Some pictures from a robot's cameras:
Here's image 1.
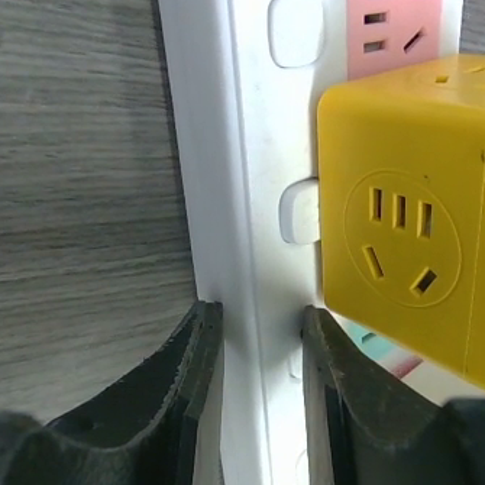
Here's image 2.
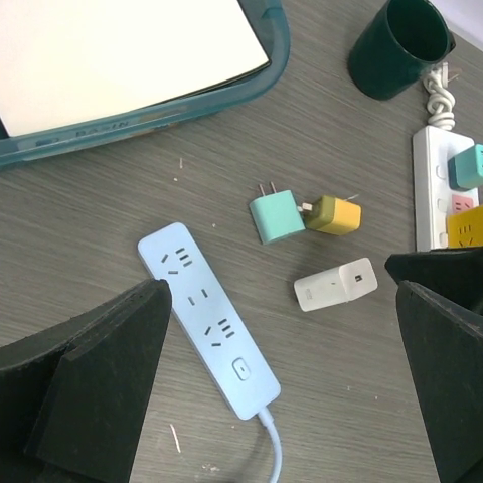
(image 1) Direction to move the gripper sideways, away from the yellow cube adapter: left.
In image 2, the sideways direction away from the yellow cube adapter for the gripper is left.
